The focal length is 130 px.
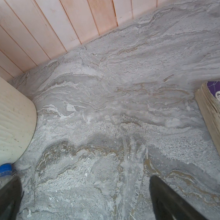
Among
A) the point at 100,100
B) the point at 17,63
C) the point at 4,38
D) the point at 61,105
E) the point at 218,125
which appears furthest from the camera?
the point at 17,63

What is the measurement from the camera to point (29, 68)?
1.661 feet

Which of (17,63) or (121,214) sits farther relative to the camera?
(17,63)

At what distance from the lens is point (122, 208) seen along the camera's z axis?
0.740ft

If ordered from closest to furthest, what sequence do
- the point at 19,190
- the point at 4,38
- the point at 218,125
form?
the point at 19,190 → the point at 218,125 → the point at 4,38

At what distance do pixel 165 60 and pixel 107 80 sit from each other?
5.32 inches

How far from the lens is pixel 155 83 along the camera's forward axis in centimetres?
30.3

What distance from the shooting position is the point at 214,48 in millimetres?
301

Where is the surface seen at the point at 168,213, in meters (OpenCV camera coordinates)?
(0.034, 0.059, 0.087)

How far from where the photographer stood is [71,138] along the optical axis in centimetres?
30.0

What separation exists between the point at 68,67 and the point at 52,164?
11.05 inches

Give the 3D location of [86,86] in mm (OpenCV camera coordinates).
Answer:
(-69, -61, 353)

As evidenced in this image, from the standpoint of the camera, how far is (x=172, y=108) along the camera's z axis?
27.3cm

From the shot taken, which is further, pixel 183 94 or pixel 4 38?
pixel 4 38

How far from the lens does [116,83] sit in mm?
330

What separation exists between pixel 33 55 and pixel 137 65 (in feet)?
1.323

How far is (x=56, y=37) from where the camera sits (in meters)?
0.430

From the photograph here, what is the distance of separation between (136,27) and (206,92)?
0.849 feet

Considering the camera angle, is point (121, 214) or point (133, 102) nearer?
point (121, 214)

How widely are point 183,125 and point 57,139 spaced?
269 millimetres

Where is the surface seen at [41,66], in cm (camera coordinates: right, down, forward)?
(-26.2, -15.7, 45.4)

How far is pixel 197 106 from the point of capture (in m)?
0.265

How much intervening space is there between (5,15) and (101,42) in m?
0.307
